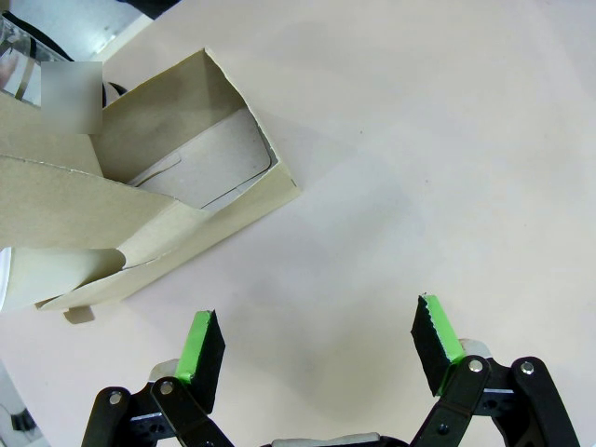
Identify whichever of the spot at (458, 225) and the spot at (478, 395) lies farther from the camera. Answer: The spot at (458, 225)
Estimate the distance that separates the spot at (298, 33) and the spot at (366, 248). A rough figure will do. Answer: 18 cm
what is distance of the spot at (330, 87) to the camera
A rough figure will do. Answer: 24 cm
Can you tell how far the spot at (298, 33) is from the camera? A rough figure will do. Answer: 25 cm
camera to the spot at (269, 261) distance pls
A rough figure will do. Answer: 24 cm
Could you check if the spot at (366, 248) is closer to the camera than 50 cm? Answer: Yes
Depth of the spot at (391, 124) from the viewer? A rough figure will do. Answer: 24 cm
